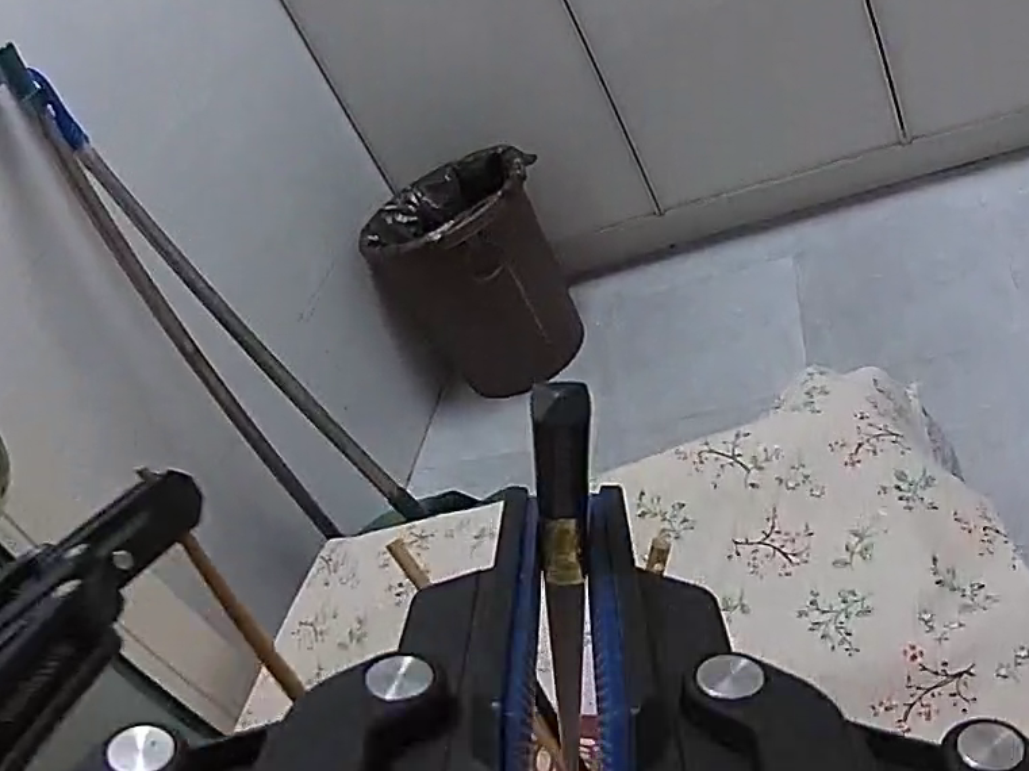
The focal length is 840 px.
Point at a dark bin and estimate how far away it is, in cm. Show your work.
Position in the image: (461, 257)
Opposite edges: (410, 315), (550, 245)
Apparent size = sqrt((550 - 410)**2 + (315 - 245)**2) = 157 px
Actual size ~ 22.5 cm
Distance from the camera = focal length * actual size / apparent size = 840 * 22.5 / 157 = 120.4 cm
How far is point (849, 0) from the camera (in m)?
1.059
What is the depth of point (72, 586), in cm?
16.0
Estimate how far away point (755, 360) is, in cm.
109.3
